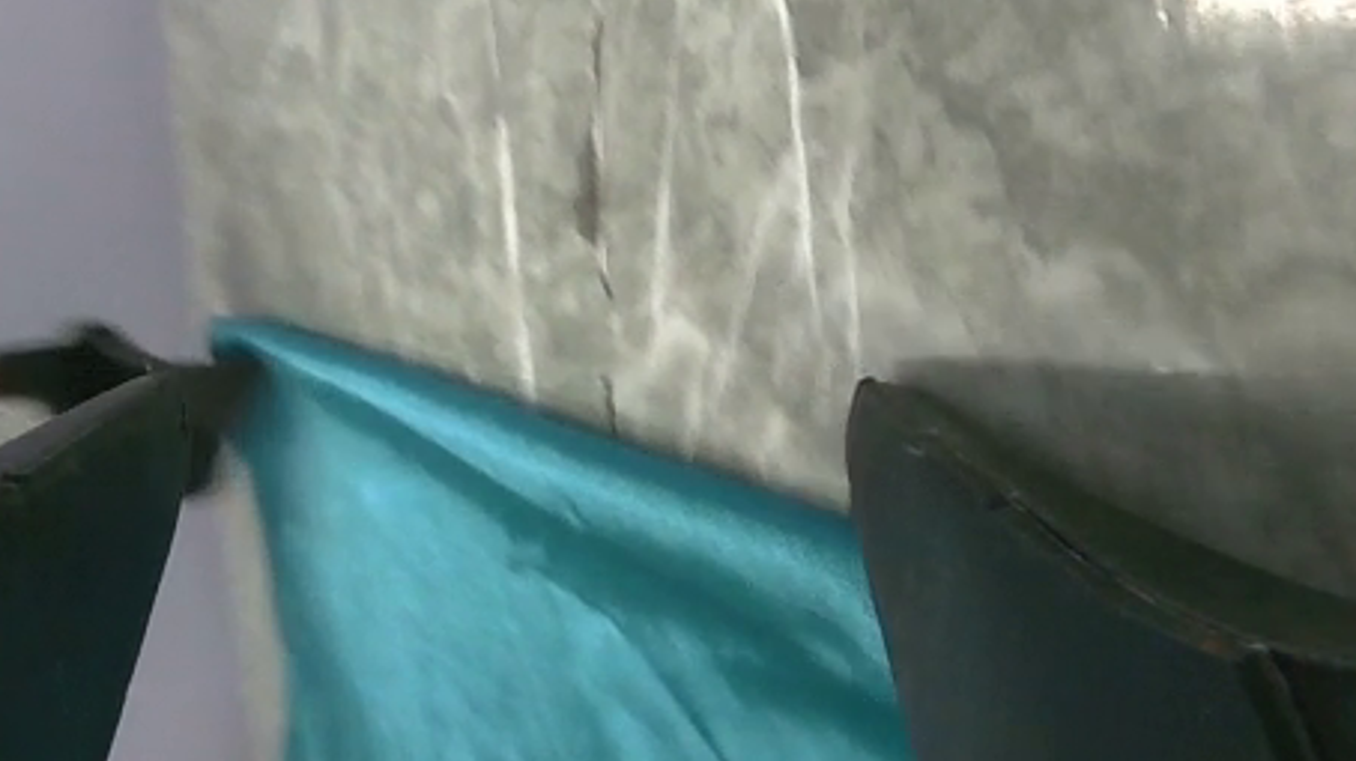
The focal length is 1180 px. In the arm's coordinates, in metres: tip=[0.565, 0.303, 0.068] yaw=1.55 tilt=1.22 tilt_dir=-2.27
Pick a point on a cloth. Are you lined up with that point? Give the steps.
Cloth: pixel (598, 741)
Spot straight below the gripper: (793, 363)
Error right in the image ≈ -0.060 m
Error up in the image ≈ -0.102 m
Image right, in the arm's axes = (cos(yaw), sin(yaw)) = (cos(1.55), sin(1.55)) = (0.021, 1.000)
Image up, in the arm's axes = (-sin(yaw), cos(yaw)) = (-1.000, 0.021)
Move = error right × image right + error up × image up = -0.060 × (0.021, 1.000) + (-0.102) × (-1.000, 0.021) = (0.101, -0.062) m
New position = tip + move = (0.565, 0.303) + (0.101, -0.062) = (0.666, 0.241) m
Distance to move = √(0.101² + (-0.062)²) = 0.119 m
Lined up (within 0.02 m)? 0.119 ≥ 0.02, so no
